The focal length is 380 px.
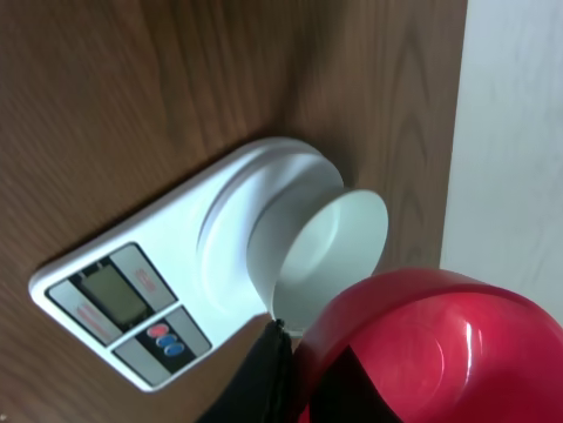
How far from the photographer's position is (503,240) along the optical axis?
1.761 feet

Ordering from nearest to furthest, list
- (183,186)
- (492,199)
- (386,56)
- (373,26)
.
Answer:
(183,186) → (373,26) → (386,56) → (492,199)

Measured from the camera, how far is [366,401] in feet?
0.194

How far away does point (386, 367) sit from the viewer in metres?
0.100

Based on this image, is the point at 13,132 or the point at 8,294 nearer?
the point at 13,132

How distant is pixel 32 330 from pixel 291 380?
9.02 inches

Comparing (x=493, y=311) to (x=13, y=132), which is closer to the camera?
(x=493, y=311)

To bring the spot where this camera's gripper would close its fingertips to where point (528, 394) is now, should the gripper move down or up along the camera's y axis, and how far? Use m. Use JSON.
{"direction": "down", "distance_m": 0.017}

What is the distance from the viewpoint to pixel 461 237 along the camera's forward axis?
604 mm

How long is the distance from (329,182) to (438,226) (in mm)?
383

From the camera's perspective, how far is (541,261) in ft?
1.657

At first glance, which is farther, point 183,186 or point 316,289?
point 316,289

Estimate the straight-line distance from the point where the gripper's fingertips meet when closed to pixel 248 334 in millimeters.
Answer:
315

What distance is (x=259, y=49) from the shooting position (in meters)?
0.256

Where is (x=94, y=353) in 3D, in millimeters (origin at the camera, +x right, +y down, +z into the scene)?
(-133, 101, 279)

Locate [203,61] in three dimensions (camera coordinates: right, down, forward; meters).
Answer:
(-0.047, -0.091, 0.235)

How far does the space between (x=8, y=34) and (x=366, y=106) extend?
27.0 cm

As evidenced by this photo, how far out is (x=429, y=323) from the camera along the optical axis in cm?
9.9

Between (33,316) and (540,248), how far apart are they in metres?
0.565

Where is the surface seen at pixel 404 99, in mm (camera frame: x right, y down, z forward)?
(128, -117, 389)

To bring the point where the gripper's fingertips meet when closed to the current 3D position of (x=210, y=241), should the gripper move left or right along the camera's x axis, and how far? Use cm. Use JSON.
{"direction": "left", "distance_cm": 5.2}

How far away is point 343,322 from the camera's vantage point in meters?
0.078

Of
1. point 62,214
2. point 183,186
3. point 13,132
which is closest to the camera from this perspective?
point 13,132

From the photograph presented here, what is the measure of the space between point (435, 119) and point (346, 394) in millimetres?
450

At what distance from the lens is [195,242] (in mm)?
262

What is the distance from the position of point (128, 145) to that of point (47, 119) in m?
0.043

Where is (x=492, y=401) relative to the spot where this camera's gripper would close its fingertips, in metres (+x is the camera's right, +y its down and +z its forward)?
(0.055, 0.020, 0.009)
